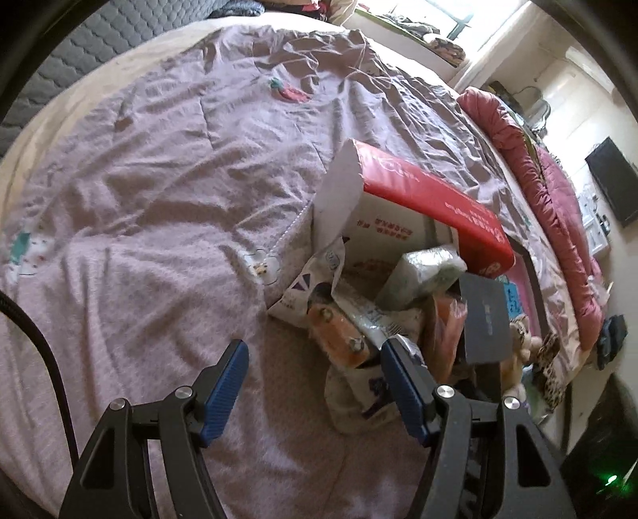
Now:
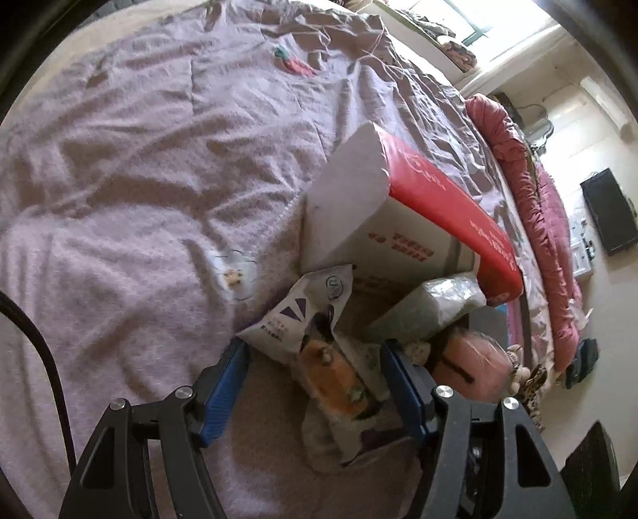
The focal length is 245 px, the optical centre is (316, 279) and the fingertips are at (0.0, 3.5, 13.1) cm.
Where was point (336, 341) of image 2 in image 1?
[336, 301]
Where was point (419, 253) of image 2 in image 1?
[400, 233]
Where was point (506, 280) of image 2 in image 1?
[494, 251]
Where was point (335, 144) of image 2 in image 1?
[332, 159]
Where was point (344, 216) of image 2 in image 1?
[338, 213]
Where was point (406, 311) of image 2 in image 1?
[395, 279]
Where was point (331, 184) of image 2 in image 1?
[328, 191]
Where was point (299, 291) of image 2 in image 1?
[306, 269]
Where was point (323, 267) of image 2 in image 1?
[324, 248]
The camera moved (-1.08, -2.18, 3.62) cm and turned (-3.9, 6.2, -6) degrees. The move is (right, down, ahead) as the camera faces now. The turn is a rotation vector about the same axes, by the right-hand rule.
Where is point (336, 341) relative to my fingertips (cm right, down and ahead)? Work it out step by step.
In image 1: (336, 301)
Lens distortion: small
With the camera's turn undone = (336, 301) rotated by (3.9, -6.2, 6) degrees = (308, 285)
Disparity in y = 285 - 341 = -56 px
Pixels from centre = 285 - 279 = 6 px
Depth = (focal length × move down - pixels from centre × move ahead) / disparity = (245 × (-2.18) - 6 × 3.62) / (-56) = (-534.1 - 21.72) / (-56) = -555.82 / (-56) = 9.9 cm
Right of the camera = (x - centre x) × depth / focal length = (336 - 316) × 9.9 / 245 = 0.8 cm
Down from the camera = (y - centre y) × depth / focal length = (341 - 279) × 9.9 / 245 = 2.5 cm
Offset = (right, down, depth) - fingertips = (0.8, 2.5, 9.9) - (0.0, 3.5, 13.1) = (0.8, -1.0, -3.2) cm
Between the fingers? maybe
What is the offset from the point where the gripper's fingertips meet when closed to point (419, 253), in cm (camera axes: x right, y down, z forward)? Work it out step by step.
In image 1: (400, 233)
Lens distortion: small
With the camera's turn undone = (400, 233) rotated by (3.9, -6.2, 6) degrees = (377, 225)
Disparity in x = 377 - 419 = -42 px
Pixels from centre = 377 - 316 = 61 px
Depth = (focal length × move right - pixels from centre × move ahead) / disparity = (245 × (-1.08) - 61 × 3.62) / (-42) = (-264.6 - 220.82) / (-42) = -485.42 / (-42) = 11.6 cm
Right of the camera ≈ 5.2 cm
Down from the camera ≈ -1.3 cm
Offset = (right, down, depth) - fingertips = (5.2, -1.3, 11.6) - (0.0, 3.5, 13.1) = (5.2, -4.8, -1.5) cm
Between the fingers? no
